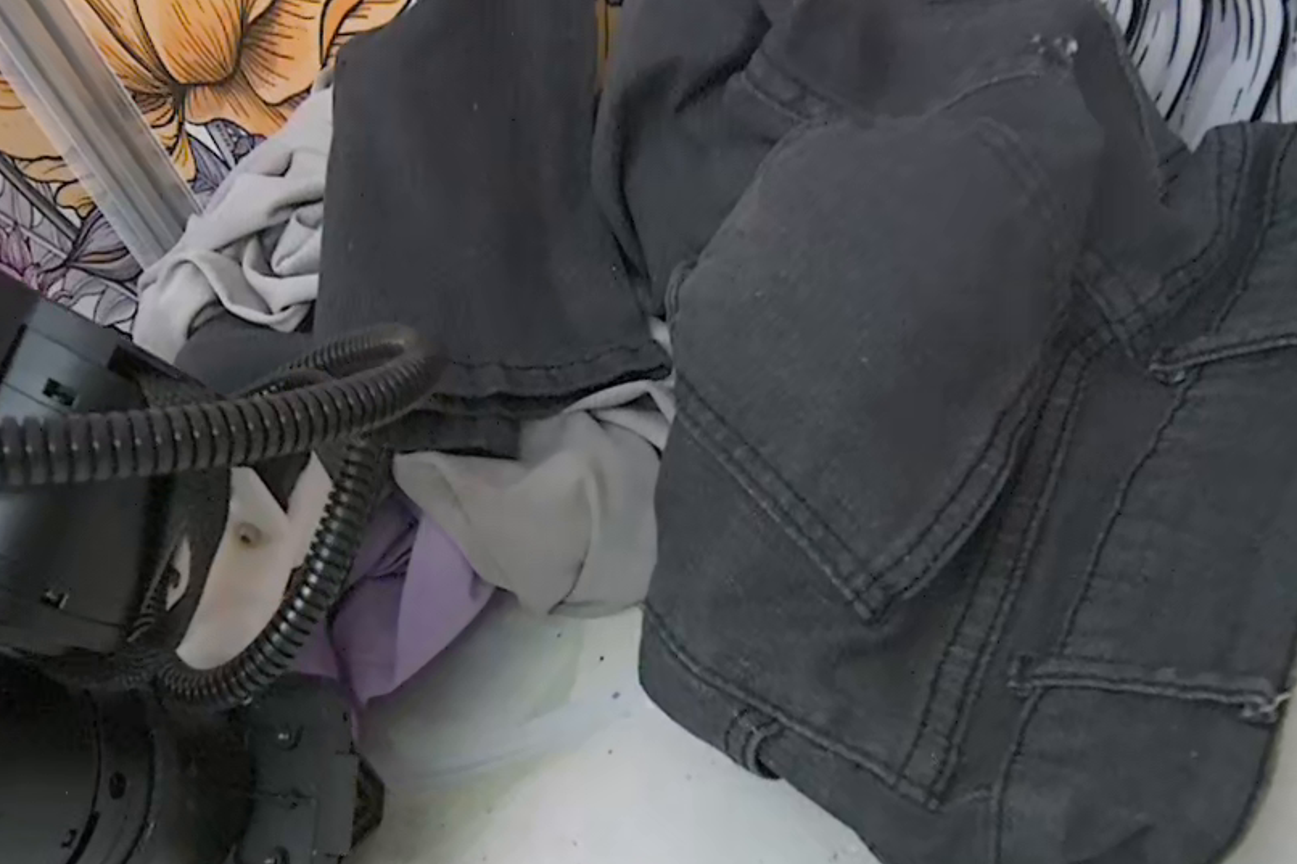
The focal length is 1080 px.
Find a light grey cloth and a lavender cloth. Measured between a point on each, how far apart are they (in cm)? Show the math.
Light grey cloth: at (543, 517), depth ≈ 37.7 cm
Lavender cloth: at (414, 591), depth ≈ 38.9 cm
Gap across the image ≈ 5.2 cm
Depth gap = 38.9 - 37.7 = 1.2 cm
Distance = √(gap across the image² + depth gap²) = √(5.2² + 1.2²) = 5.3 cm
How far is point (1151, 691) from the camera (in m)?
0.262
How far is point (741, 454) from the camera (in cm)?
28.6
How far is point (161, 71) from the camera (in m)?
0.664
